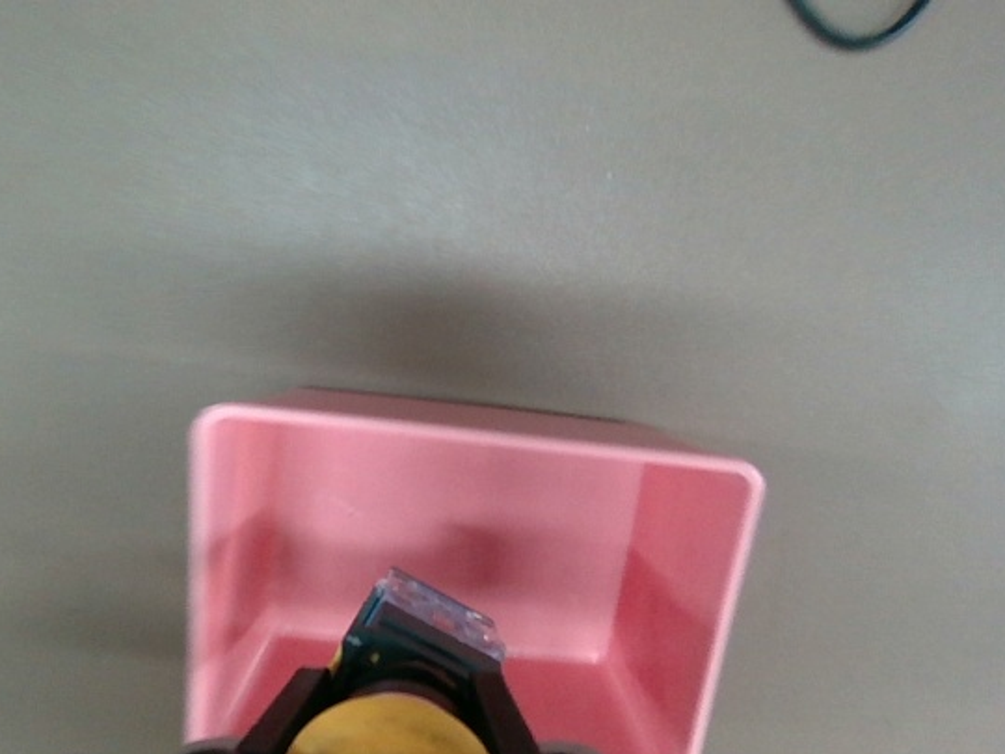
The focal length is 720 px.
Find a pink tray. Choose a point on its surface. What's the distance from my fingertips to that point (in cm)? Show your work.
Where the fingertips would meet: pixel (404, 712), depth ≈ 16.4 cm
Pink tray: pixel (598, 535), depth ≈ 25.7 cm
Forward = object depth - fingertip depth = 25.7 - 16.4 = 9.3 cm
Right of the fingertips ≈ 6.3 cm
Down from the fingertips ≈ -2.9 cm
Straight-line distance = sqrt(forward^2 + right^2 + down^2) = sqrt(9.3^2 + 6.3^2 + (-2.9)^2) = 11.6 cm
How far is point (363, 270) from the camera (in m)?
0.232
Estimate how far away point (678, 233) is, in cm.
23.3
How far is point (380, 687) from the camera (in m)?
0.139
